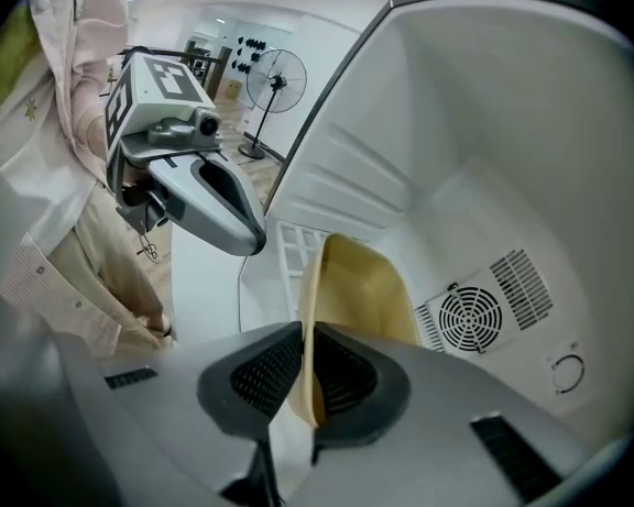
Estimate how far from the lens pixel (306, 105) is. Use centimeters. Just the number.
169.4
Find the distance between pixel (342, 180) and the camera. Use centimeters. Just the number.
16.8
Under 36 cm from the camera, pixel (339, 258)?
Yep.
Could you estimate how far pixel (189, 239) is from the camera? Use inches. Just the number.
13.0
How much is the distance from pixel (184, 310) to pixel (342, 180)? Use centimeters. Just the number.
34.8
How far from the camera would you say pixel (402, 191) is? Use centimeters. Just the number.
20.0
